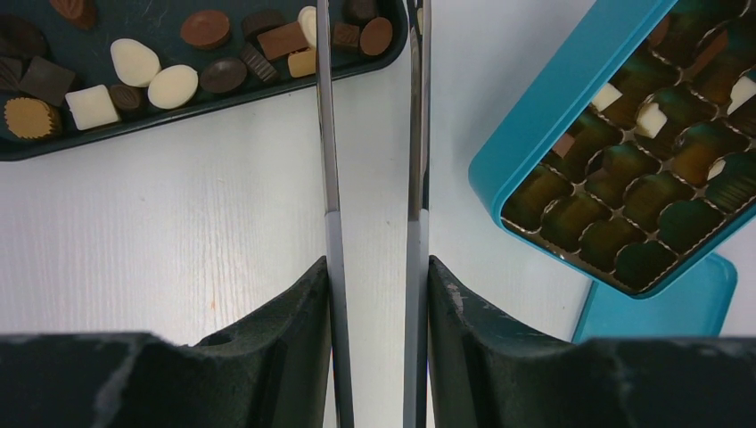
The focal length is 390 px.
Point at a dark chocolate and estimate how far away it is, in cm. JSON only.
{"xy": [253, 58], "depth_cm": 29.8}
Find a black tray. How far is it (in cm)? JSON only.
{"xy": [145, 21], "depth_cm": 29.8}
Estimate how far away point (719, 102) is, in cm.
25.7
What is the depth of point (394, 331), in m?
0.363
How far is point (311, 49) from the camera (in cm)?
31.3
